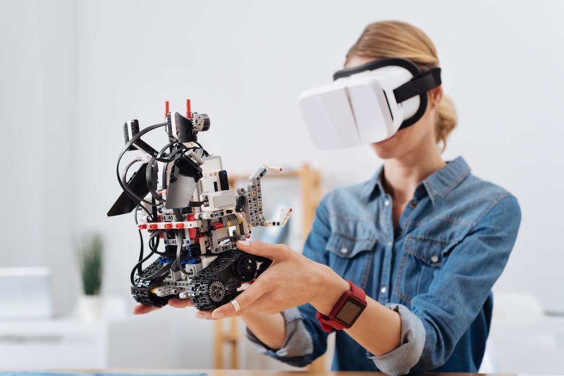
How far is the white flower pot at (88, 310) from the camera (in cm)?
249.0
